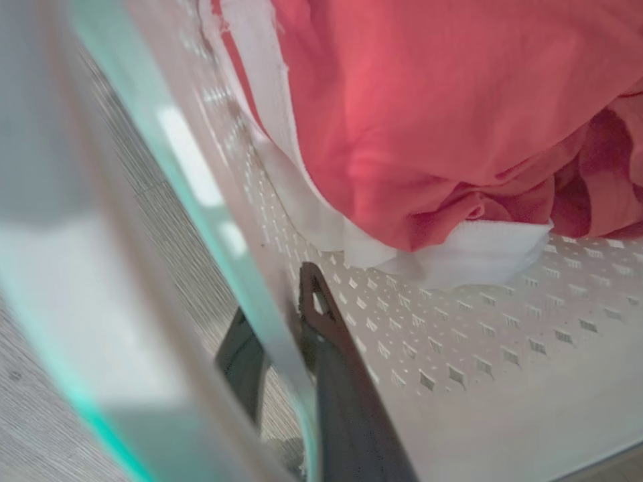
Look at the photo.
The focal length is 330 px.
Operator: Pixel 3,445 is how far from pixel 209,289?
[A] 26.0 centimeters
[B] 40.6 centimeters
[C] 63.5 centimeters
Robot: A
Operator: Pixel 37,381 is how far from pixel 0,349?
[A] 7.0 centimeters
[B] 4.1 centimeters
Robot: B
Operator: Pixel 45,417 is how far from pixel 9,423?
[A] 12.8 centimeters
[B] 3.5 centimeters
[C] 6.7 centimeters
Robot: B
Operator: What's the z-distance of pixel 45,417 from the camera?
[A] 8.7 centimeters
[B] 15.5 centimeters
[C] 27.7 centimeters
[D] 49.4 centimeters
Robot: C
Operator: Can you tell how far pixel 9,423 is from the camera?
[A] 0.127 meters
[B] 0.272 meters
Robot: B
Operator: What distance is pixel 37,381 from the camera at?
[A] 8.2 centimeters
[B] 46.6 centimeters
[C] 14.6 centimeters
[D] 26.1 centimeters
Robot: D
